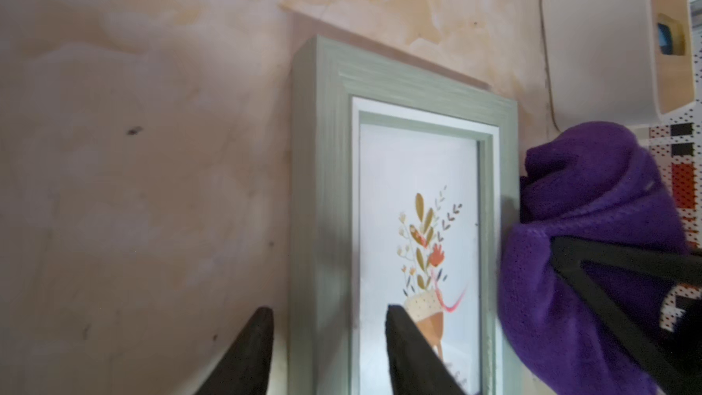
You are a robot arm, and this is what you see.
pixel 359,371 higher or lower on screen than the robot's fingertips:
Lower
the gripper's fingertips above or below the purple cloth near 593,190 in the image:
Below
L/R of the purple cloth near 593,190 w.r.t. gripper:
Right
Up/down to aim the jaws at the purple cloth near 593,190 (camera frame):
Up
